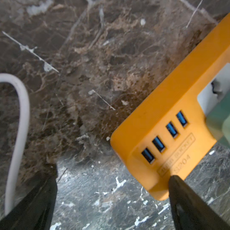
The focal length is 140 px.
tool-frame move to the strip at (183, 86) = 0.049 m right, 0.055 m up, 0.027 m forward
